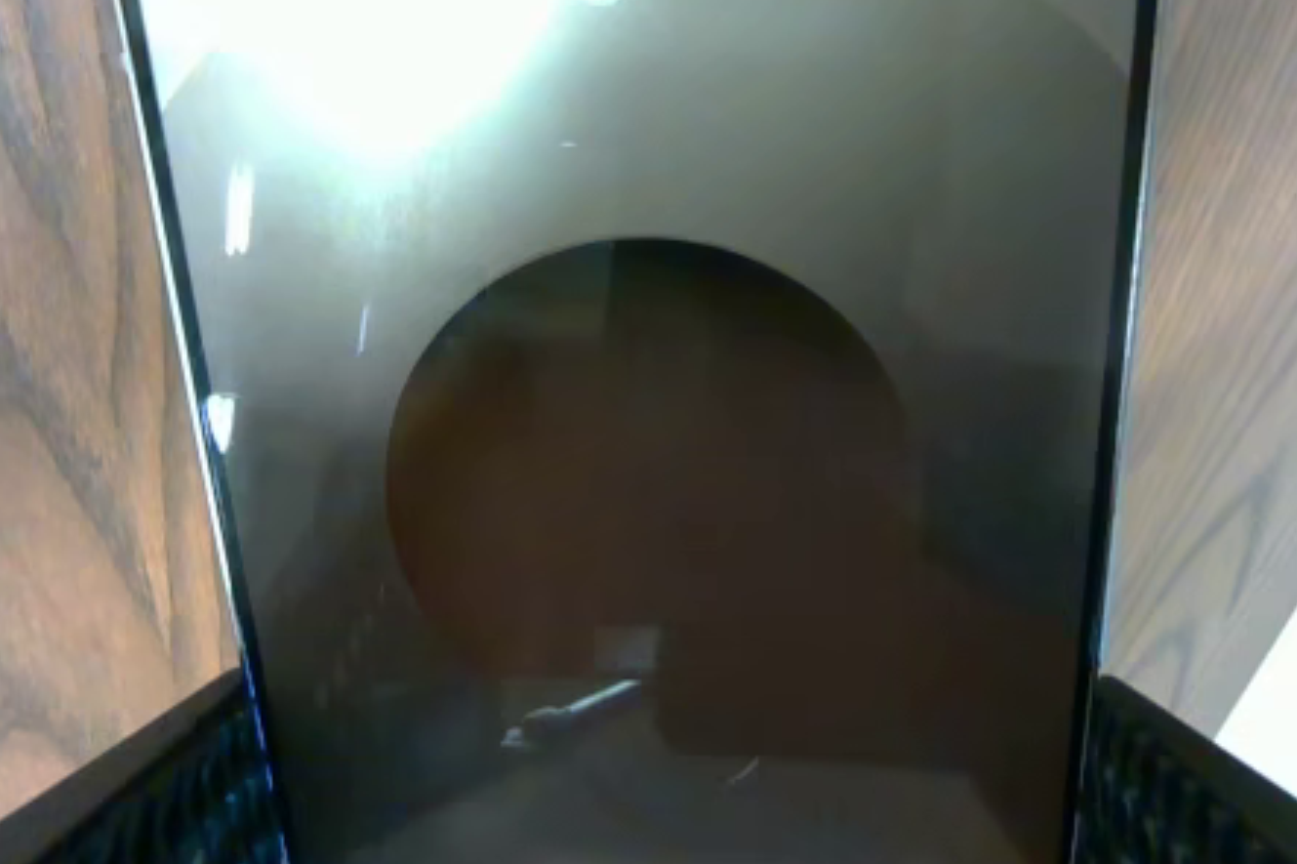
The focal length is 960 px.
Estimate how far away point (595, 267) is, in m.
0.076
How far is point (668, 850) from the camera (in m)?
0.092
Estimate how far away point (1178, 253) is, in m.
0.314
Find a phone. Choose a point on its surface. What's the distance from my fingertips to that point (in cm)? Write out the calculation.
Where the fingertips would meet: pixel (687, 730), depth ≈ 9.5 cm
Phone: pixel (645, 144), depth ≈ 7.3 cm
Forward = object depth − fingertip depth = 7.3 − 9.5 = -2.2 cm
Right of the fingertips ≈ -0.3 cm
Down from the fingertips ≈ -5.3 cm
Straight-line distance = √(forward² + right² + down²) = √((-2.2)² + (-0.3)² + (-5.3)²) = 5.7 cm
